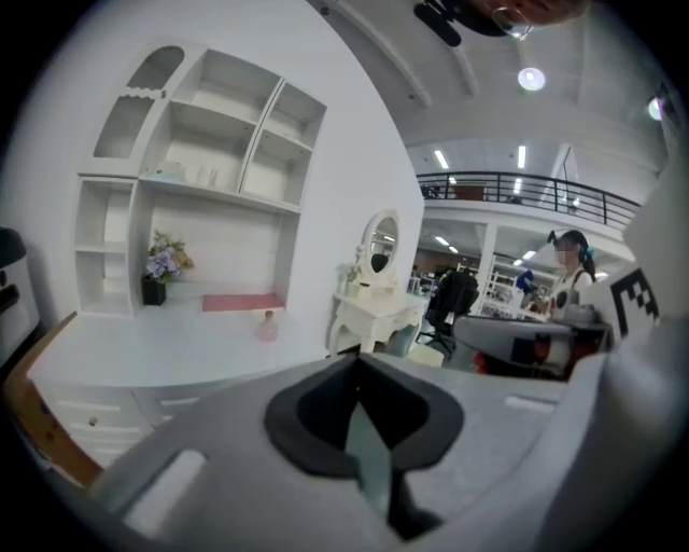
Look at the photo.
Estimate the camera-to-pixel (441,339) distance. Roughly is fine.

Pixel (441,339) has a depth from the camera of 2.36 meters.

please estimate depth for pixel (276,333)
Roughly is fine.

Pixel (276,333) has a depth from the camera of 0.59 meters.

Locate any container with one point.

(267,326)

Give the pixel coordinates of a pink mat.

(241,302)

